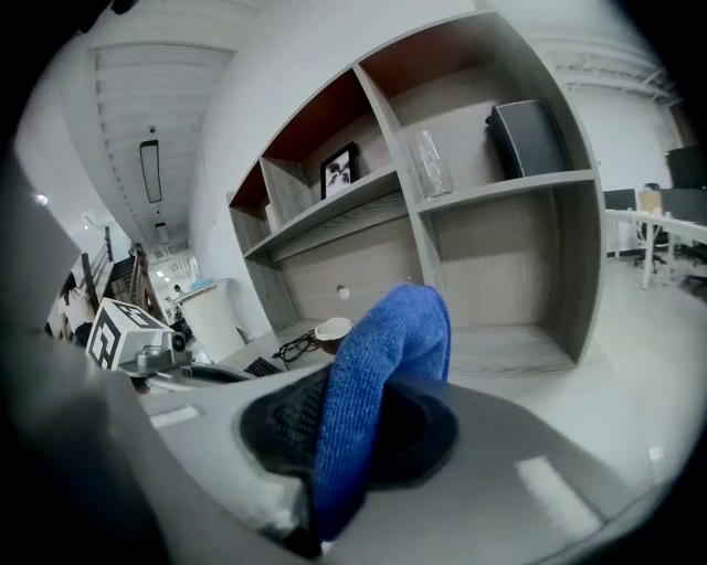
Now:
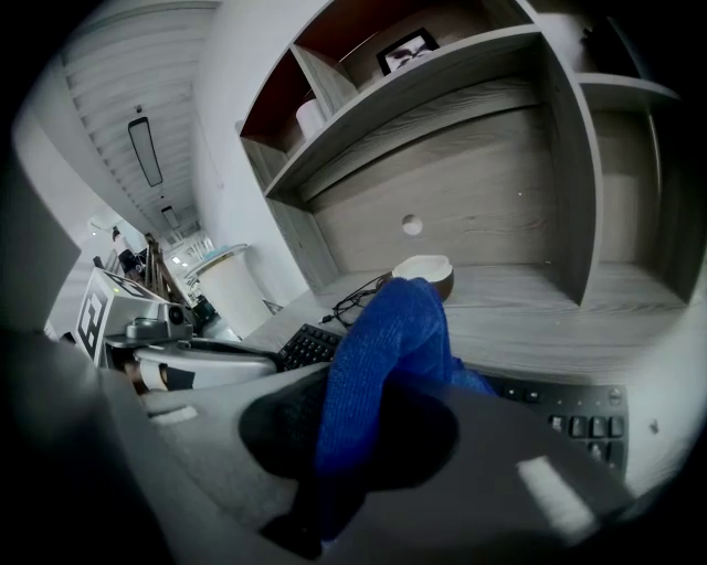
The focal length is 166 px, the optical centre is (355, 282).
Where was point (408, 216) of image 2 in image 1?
[340, 286]
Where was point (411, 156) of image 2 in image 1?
[339, 246]
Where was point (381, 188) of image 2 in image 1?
[322, 264]
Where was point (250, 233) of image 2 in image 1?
[233, 268]
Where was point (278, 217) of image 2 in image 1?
[252, 274]
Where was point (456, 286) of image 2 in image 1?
hidden
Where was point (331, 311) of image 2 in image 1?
[279, 350]
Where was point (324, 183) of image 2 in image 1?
[287, 253]
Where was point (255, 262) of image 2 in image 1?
[235, 293]
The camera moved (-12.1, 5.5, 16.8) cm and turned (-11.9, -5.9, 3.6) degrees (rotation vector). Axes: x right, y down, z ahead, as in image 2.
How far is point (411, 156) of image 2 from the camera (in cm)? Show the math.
In image 1: (339, 246)
Lens distortion: too large to triangulate
Depth by eye ≈ 27.8 cm
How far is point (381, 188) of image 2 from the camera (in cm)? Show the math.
In image 1: (322, 264)
Lens distortion: too large to triangulate
Depth by eye ≈ 35.7 cm
